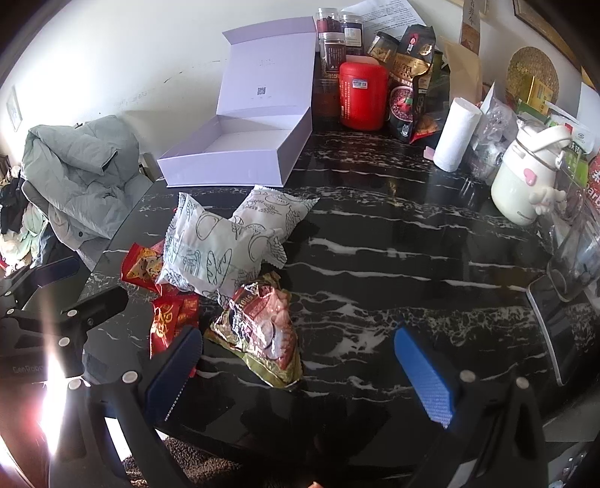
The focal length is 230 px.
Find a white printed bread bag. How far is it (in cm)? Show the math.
Location: (221, 244)
Edges: (198, 294), (225, 218)
Apparent size = √((225 - 198)² + (294 - 218)²) = 81 px
True size ≈ 6.5 cm
Depth = focal length × true size / apparent size = 230 × 6.5 / 81 = 18.5 cm
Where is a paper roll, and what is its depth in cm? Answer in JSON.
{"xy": [455, 135], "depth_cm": 27.0}
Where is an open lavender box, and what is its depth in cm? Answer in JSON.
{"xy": [232, 157], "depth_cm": 28.9}
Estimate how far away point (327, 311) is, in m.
0.20
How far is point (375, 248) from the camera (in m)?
0.24
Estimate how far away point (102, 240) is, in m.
0.60
